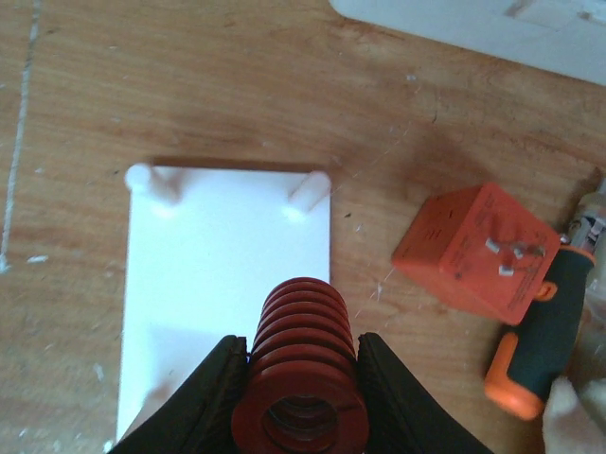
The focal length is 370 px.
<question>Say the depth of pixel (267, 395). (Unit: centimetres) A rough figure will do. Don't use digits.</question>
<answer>Eight centimetres</answer>
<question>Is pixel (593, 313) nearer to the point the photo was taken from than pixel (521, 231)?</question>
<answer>Nope</answer>
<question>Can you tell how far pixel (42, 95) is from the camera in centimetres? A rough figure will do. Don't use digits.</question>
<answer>Twenty-three centimetres</answer>
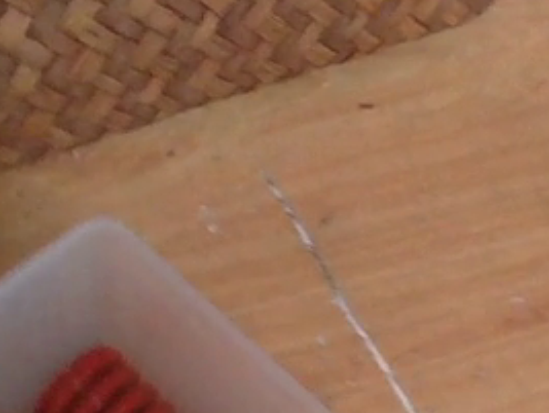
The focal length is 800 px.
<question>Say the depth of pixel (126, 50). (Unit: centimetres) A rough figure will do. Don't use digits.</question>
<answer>Twenty-five centimetres</answer>
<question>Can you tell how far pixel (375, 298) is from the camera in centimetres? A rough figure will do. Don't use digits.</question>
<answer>Twenty-seven centimetres</answer>
